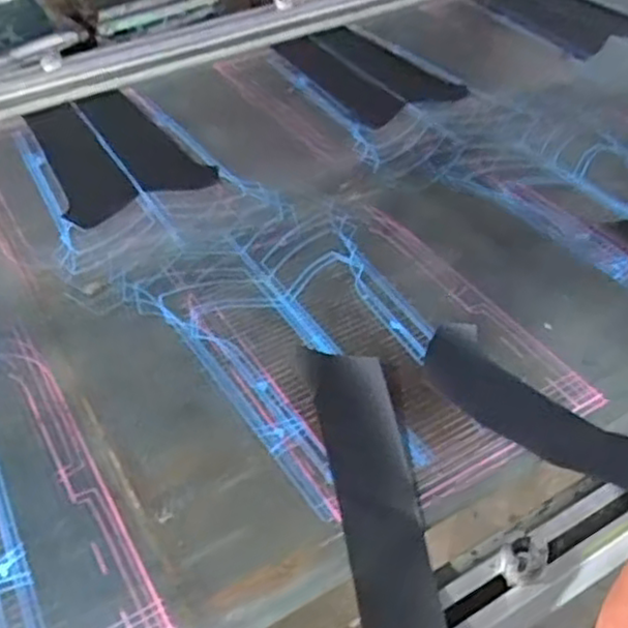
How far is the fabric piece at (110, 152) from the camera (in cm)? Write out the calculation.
Endpoints: (66, 219), (216, 167)
Physical size ≈ 25.6 cm
Size in the image = √((216 − 66)² + (219 − 167)²) = 159 px
Focal length ≈ 740 px
Distance = focal length × physical size ÷ size in the image = 740 × 25.6 ÷ 159 = 119.1 cm
